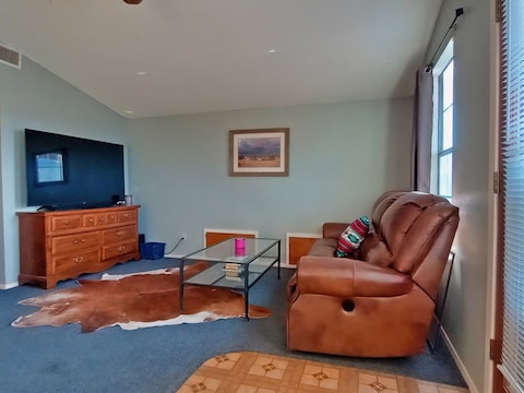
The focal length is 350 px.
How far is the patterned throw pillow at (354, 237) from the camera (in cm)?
297.9
